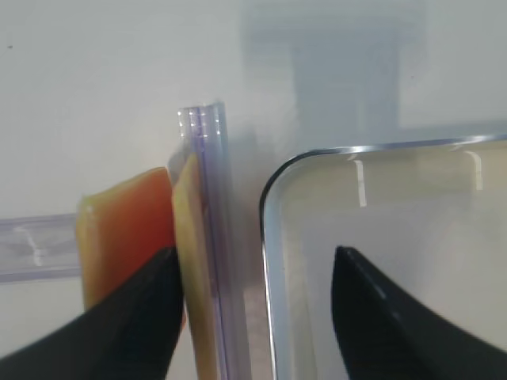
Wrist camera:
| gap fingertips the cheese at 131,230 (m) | 0.042 |
